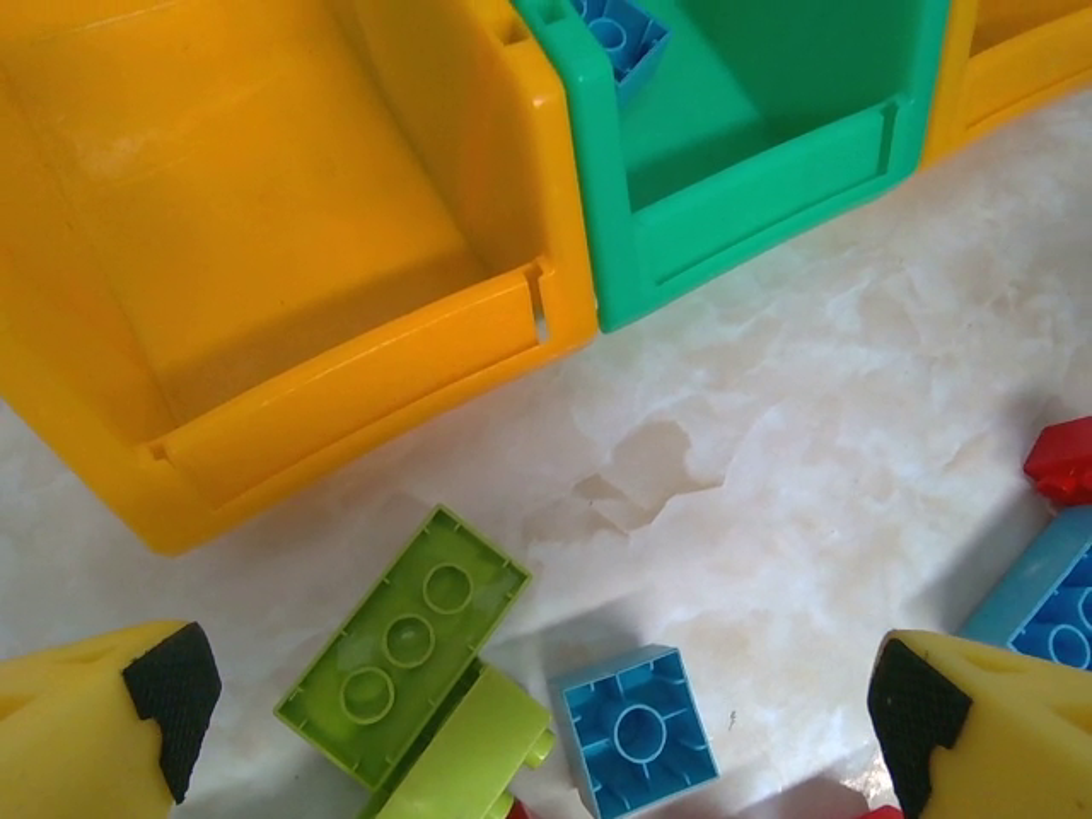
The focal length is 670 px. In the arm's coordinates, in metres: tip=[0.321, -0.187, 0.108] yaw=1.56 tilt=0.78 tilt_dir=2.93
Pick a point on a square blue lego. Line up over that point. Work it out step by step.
Square blue lego: at (632, 724)
Where the gripper would land: (477, 645)
Error right in the picture ≈ 0.039 m
Error up in the picture ≈ -0.019 m
Picture right, in the arm's axes = (cos(yaw), sin(yaw)) = (cos(1.56), sin(1.56)) = (0.011, 1.000)
Picture up, in the arm's axes = (-sin(yaw), cos(yaw)) = (-1.000, 0.011)
Move = error right × picture right + error up × picture up = 0.039 × (0.011, 1.000) + (-0.019) × (-1.000, 0.011) = (0.019, 0.039) m
Goal = tip + move = (0.321, -0.187) + (0.019, 0.039) = (0.340, -0.148) m
Distance to move = √(0.019² + 0.039²) = 0.043 m
Lined up already (within 0.02 m)? 0.043 ≥ 0.02, so no
